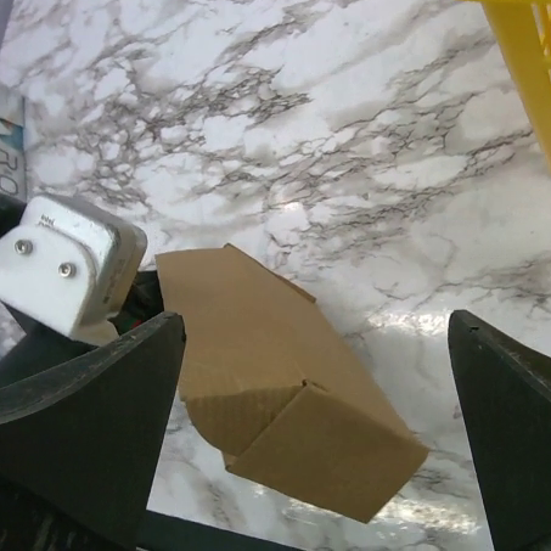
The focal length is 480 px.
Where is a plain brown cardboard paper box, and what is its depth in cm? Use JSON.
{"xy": [275, 389], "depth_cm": 18.5}
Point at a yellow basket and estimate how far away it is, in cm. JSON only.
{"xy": [534, 27], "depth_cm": 17.3}
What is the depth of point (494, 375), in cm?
10.8
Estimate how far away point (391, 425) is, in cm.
22.0
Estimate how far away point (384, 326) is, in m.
0.365
